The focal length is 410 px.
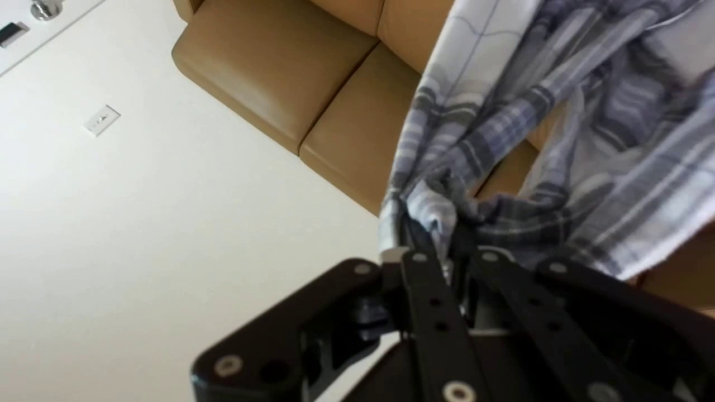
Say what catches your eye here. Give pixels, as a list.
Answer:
- cloth (475,133)

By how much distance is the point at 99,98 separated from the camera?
1.503 metres

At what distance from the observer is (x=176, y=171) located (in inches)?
58.15

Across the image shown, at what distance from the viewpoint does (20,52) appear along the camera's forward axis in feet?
4.961

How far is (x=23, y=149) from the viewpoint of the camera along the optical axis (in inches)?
58.34

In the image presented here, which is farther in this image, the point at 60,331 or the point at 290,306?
the point at 60,331

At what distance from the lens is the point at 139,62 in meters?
1.518

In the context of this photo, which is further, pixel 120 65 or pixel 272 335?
pixel 120 65

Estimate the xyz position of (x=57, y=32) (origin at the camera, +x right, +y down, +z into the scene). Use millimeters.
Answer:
(-1118, -628, 1516)

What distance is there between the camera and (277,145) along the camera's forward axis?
1488 mm

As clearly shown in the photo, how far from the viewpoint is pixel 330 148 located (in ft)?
4.675

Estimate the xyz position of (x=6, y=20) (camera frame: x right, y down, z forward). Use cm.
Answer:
(-130.5, -67.3, 151.6)

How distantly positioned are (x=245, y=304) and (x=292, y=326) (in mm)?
1423

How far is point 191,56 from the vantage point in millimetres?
1456

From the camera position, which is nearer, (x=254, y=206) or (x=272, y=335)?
(x=272, y=335)

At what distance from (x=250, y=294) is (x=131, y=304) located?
419 millimetres

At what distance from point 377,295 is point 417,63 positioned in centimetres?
136.2

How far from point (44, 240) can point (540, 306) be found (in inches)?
70.34
